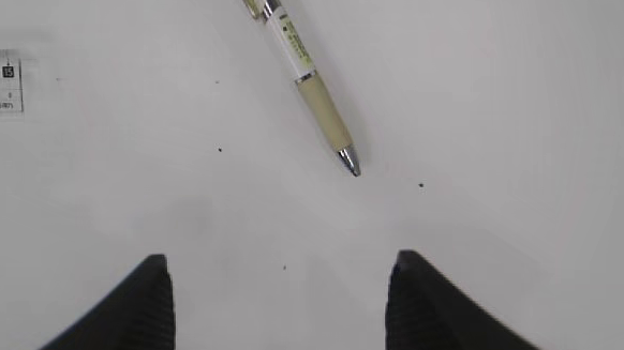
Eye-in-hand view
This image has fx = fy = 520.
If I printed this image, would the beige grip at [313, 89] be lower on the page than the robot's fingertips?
No.
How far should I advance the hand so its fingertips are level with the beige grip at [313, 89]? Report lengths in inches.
The beige grip at [313, 89]: 5.3 in.
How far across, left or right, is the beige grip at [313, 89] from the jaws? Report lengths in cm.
Should be 1.9 cm right.
